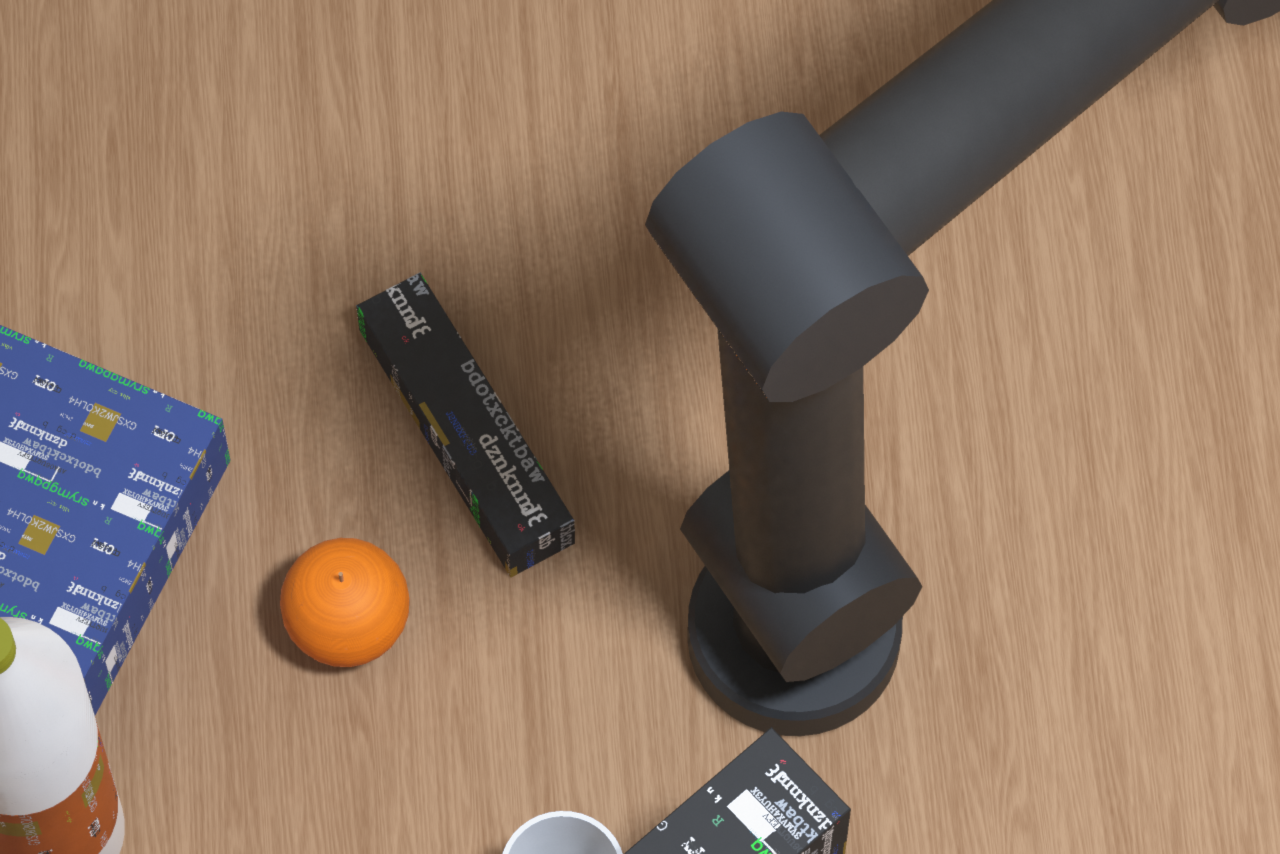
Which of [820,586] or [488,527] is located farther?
[488,527]

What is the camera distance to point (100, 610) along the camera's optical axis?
2773mm

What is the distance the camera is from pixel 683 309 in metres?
2.924

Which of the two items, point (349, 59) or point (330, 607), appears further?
point (349, 59)

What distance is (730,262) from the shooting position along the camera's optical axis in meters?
2.283

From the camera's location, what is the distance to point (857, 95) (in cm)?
298.3

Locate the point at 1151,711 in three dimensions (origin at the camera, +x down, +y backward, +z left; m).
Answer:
(0.169, -2.819, -0.304)

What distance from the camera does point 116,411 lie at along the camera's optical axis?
2824 millimetres

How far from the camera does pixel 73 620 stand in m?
2.770

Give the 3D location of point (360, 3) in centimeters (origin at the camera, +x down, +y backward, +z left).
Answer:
(-26.9, -300.9, 17.8)

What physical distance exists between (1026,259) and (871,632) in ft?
1.063

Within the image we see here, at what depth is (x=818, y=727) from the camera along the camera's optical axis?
9.178 feet

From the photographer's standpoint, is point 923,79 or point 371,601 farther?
point 371,601

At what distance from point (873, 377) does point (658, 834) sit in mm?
450

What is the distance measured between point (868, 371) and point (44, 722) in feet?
2.016

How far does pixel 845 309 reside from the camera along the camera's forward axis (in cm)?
227.0

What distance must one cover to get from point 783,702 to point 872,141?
0.541m
